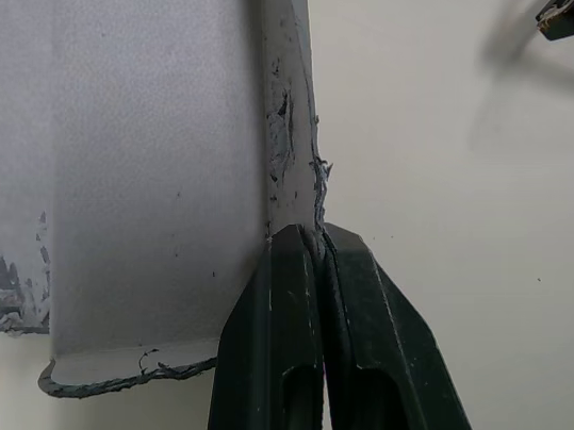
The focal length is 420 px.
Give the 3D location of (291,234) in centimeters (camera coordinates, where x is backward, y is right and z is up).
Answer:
(-8.3, 0.1, -0.4)

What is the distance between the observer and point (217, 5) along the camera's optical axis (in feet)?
0.373

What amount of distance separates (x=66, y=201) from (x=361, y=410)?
84 mm

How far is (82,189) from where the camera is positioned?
0.103 meters

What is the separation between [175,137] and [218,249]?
0.031m

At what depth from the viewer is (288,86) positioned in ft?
0.336

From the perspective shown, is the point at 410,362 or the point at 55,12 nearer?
the point at 410,362

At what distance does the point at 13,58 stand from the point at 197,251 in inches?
2.77

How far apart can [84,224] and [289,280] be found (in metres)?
0.060

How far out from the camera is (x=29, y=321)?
0.100 meters

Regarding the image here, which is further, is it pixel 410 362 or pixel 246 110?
pixel 246 110

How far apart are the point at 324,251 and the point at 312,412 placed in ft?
0.089

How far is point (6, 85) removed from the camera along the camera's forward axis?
0.104 meters

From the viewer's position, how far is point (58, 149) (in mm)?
104

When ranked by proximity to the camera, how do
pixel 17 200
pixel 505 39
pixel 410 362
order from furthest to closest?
pixel 505 39 → pixel 17 200 → pixel 410 362

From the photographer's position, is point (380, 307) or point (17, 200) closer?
point (380, 307)

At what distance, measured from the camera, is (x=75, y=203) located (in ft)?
0.337

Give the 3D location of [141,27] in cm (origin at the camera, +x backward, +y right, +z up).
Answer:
(-10.9, -3.9, 5.1)

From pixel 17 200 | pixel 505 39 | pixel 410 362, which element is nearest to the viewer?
pixel 410 362

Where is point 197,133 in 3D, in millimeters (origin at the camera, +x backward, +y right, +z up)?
(-110, -24, 21)

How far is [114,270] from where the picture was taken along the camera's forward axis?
0.102 metres

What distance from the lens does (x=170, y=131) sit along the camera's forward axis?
108 millimetres

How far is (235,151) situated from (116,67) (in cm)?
3.8
